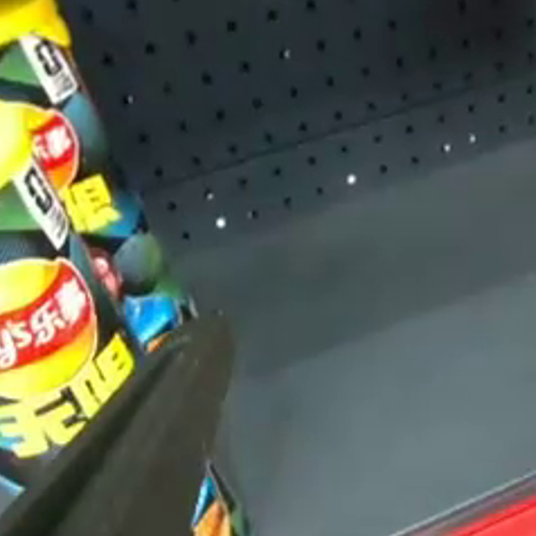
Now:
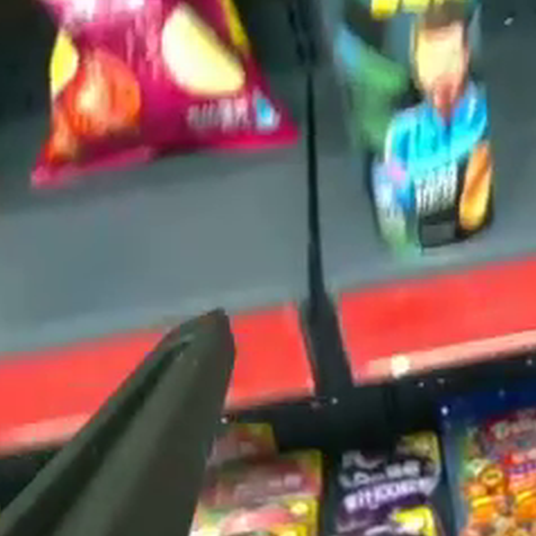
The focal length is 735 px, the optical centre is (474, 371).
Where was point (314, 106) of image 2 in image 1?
hidden
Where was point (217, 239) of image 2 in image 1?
out of view
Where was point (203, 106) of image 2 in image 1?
out of view
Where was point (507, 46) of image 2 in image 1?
[257, 244]
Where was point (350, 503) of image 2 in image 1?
out of view
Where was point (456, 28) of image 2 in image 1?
hidden
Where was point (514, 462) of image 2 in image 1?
out of view
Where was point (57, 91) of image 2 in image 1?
out of view
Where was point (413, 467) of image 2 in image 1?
out of view
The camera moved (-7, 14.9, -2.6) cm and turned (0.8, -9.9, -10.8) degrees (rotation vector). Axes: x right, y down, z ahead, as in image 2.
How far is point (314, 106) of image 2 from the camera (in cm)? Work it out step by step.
Same point in image 1: hidden, so can't triangulate
Depth by eye ≈ 50.6 cm
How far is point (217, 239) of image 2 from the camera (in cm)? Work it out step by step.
Same point in image 1: out of view, so can't triangulate
Depth by eye ≈ 39.2 cm
